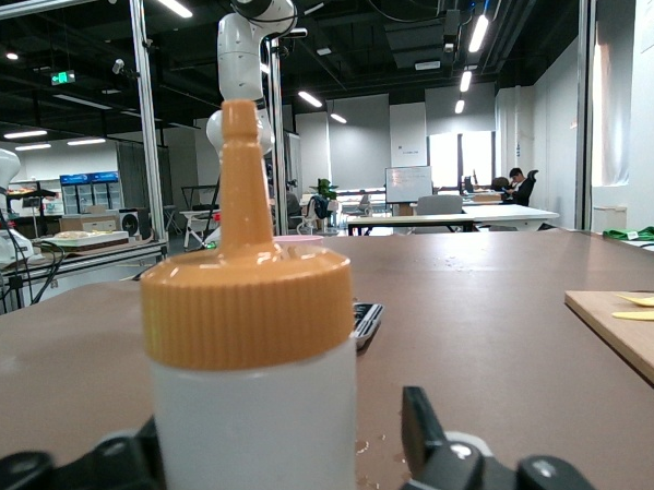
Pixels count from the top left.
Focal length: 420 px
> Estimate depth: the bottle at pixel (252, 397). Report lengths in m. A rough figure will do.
Roughly 0.09 meters from the viewpoint.
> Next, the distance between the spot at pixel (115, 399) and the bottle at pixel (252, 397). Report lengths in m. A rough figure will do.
Straight line: 0.36 meters.
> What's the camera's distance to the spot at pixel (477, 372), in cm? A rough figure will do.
40 centimeters.
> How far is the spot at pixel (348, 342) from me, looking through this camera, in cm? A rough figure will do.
10 centimeters, roughly.
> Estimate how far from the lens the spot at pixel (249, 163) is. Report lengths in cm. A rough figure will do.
Close to 11 centimeters.
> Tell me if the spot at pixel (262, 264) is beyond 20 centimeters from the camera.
No
